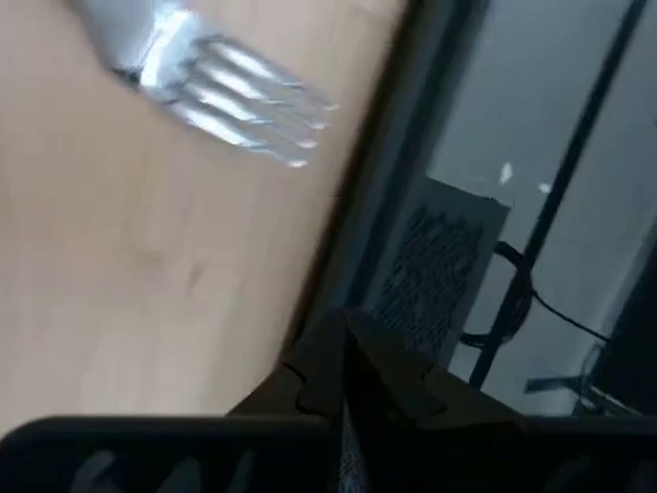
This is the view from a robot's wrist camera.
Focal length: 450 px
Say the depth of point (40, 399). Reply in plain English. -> 12.8 centimeters from the camera.
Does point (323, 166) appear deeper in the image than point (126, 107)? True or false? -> True
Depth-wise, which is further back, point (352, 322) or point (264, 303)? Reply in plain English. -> That's point (264, 303).
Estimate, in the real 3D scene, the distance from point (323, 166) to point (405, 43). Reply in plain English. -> It's about 4.9 centimeters.
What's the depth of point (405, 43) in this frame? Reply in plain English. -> It's roughly 14.8 centimeters from the lens.
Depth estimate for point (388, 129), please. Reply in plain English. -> Maybe 14.2 centimeters.
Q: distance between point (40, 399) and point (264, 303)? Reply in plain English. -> About 7.5 centimeters, straight-line.
